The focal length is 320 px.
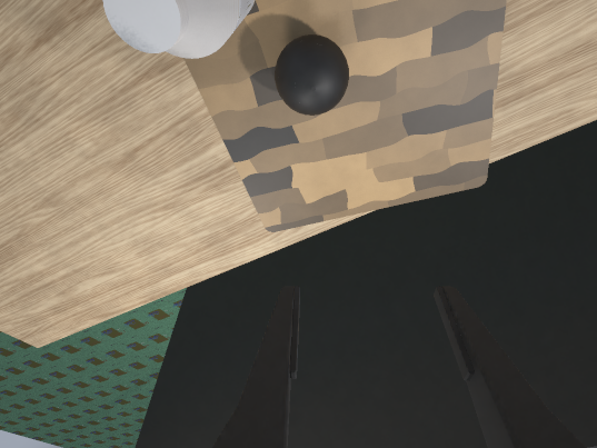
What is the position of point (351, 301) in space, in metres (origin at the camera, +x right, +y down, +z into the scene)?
(0.121, 0.174, 0.723)

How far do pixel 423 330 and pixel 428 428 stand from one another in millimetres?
157

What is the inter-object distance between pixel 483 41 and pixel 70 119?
42.6 cm

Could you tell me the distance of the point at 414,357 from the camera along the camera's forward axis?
57.7 cm

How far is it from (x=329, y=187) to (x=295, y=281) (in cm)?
49.9

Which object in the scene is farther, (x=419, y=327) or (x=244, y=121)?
(x=419, y=327)

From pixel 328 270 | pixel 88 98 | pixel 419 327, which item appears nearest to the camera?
pixel 88 98

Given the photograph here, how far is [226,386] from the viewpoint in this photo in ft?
2.445

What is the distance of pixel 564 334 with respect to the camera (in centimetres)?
48.7

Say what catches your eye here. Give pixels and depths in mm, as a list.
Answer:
- bottle (162, 6): 126 mm
- ball (311, 75): 250 mm

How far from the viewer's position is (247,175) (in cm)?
38.8

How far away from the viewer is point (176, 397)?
79.9cm

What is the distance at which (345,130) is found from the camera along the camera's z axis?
0.350 m

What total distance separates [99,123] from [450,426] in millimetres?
623

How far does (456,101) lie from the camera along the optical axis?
0.329m

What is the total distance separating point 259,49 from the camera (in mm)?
296

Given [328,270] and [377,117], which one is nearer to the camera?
[377,117]

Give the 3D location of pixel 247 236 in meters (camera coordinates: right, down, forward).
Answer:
(-0.073, 0.016, 0.458)
